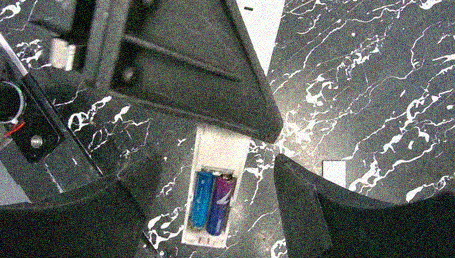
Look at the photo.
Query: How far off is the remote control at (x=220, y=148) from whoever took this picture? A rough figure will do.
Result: 0.12 metres.
